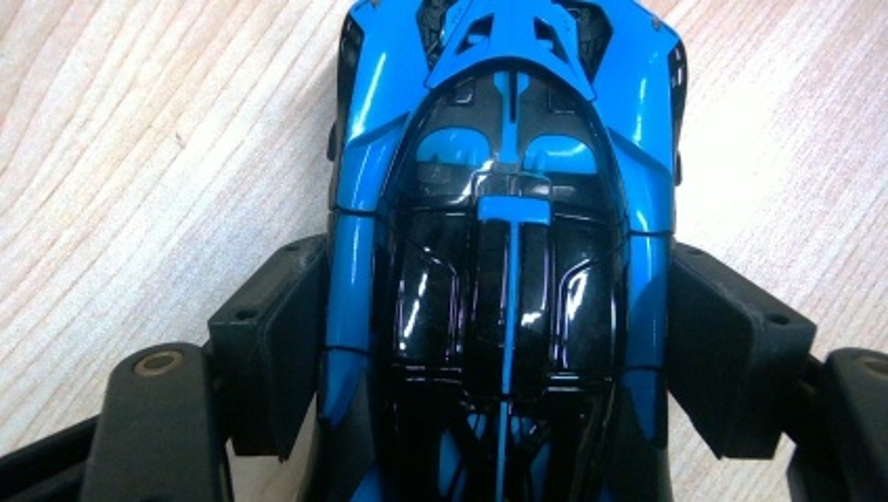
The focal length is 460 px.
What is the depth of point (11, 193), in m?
0.108
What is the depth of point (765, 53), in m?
0.113
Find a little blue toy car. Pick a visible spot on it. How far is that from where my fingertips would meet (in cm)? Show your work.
Where the fingertips would meet: at (482, 281), depth ≈ 11.4 cm
Little blue toy car: at (503, 134), depth ≈ 7.3 cm
Ahead = object depth - fingertip depth = 7.3 - 11.4 = -4.1 cm
Right of the fingertips ≈ 0.0 cm
Down from the fingertips ≈ -2.6 cm
Straight-line distance = sqrt(ahead^2 + right^2 + down^2) = sqrt((-4.1)^2 + 0.0^2 + (-2.6)^2) = 4.9 cm
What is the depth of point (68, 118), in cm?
11.0
